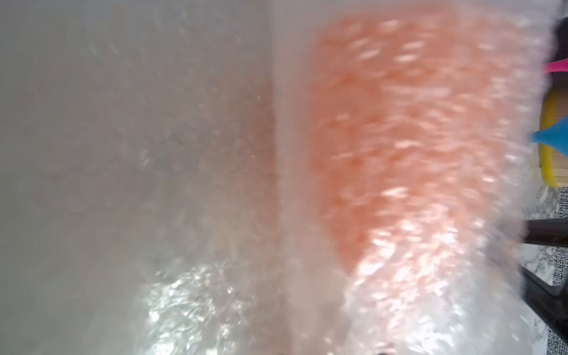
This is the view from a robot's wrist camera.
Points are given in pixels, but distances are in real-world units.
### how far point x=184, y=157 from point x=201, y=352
8.3 centimeters.

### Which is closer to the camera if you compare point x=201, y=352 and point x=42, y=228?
Point x=42, y=228.

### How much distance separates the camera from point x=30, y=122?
10.9 centimeters.

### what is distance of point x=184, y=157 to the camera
13.4 centimeters.

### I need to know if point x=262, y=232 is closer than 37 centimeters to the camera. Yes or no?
Yes.

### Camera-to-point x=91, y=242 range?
11.9 centimeters.

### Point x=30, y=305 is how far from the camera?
11.1 centimeters.

